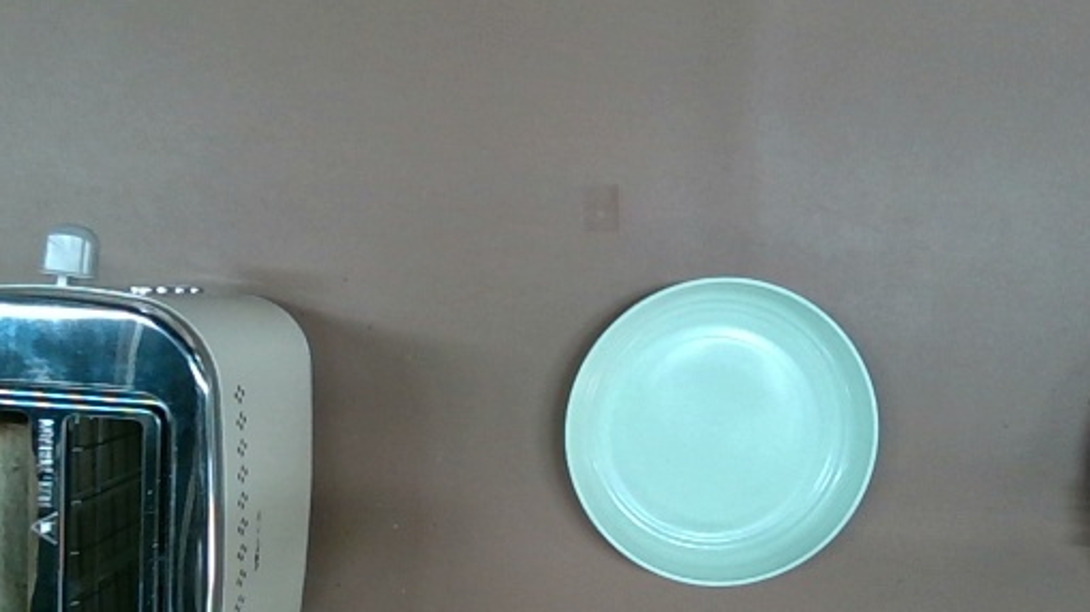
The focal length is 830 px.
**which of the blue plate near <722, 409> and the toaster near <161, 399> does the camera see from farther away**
blue plate

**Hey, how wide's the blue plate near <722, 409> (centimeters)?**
19.9

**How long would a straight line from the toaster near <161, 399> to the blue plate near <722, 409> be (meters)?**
0.340

